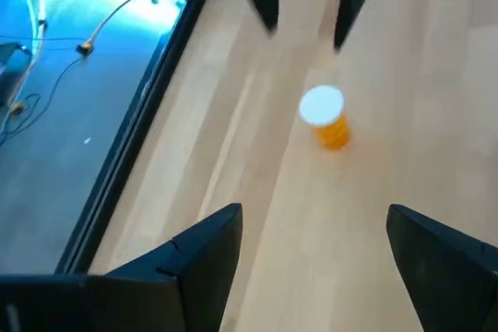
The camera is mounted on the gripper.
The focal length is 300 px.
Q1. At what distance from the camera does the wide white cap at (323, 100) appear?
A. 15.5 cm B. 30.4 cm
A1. B.

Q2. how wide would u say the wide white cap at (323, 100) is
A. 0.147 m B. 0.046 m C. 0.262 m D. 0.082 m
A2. B.

